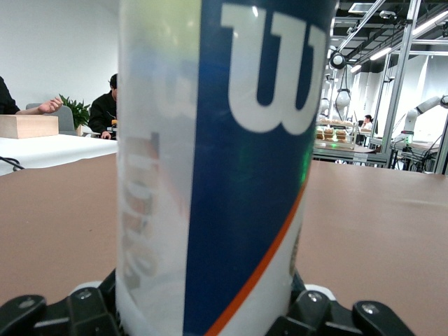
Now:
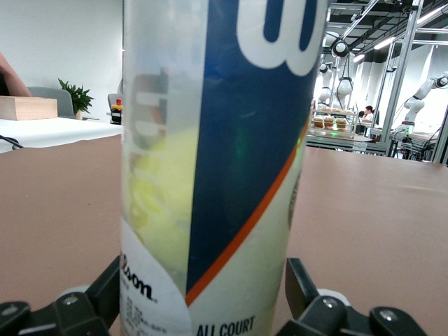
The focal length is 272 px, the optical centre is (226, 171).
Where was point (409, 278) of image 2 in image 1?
[421, 307]
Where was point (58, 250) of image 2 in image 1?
[59, 284]
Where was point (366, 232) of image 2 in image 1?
[373, 254]
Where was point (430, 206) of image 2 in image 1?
[436, 223]
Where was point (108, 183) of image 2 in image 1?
[109, 206]
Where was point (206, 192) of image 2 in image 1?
moved
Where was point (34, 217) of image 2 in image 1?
[35, 246]
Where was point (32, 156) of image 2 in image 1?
[33, 178]
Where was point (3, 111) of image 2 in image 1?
[4, 130]
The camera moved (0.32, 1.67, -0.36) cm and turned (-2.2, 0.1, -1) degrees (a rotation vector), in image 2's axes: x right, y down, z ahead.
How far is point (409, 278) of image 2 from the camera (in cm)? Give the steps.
In image 1: (421, 307)
Lens distortion: small
Corrected for the turn = (421, 307) rotated by (2.2, -0.1, 1) degrees = (414, 297)
Disparity in y = 297 - 278 = 19 px
Pixels from centre = 297 - 171 = 126 px
Depth = (focal length · move down - pixels from centre · move ahead) / disparity = (272 · 1.67 - 126 · (-0.36)) / 19 = (454.24 - (-45.36)) / 19 = 499.6 / 19 = 26.3 cm
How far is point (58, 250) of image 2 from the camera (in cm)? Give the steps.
In image 1: (59, 284)
Lens distortion: small
Corrected for the turn = (59, 284) rotated by (2.2, -0.1, 1) degrees = (59, 269)
Disparity in y = 269 - 250 = 19 px
Pixels from centre = 269 - 171 = 98 px
Depth = (focal length · move down - pixels from centre · move ahead) / disparity = (272 · 1.67 - 98 · (-0.36)) / 19 = (454.24 - (-35.28)) / 19 = 489.52 / 19 = 25.8 cm
